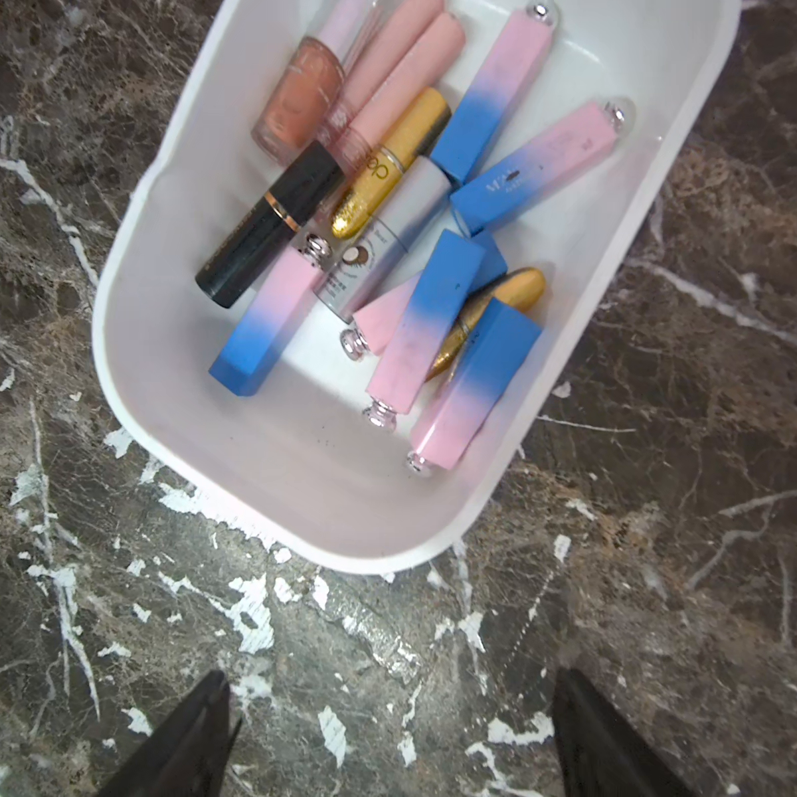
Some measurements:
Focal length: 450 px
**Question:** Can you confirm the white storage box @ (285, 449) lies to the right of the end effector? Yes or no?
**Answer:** no

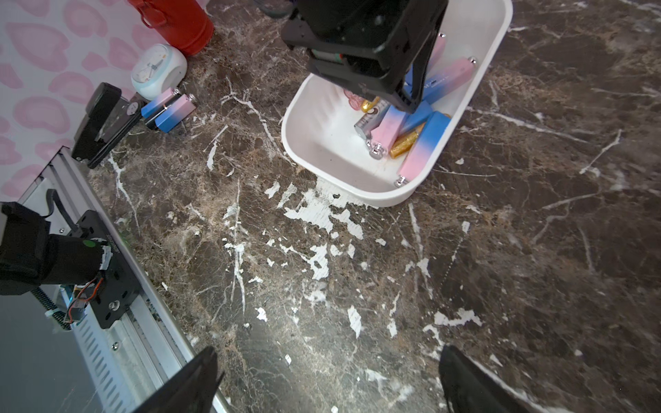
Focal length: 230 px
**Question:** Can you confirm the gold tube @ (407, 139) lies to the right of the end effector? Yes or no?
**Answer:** yes

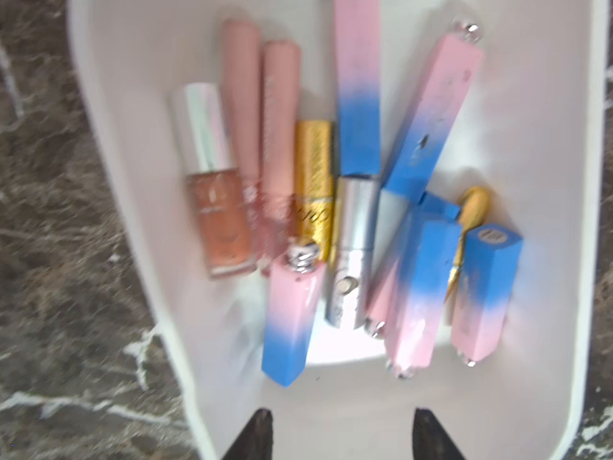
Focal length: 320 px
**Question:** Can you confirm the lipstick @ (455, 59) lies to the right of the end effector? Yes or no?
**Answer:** yes

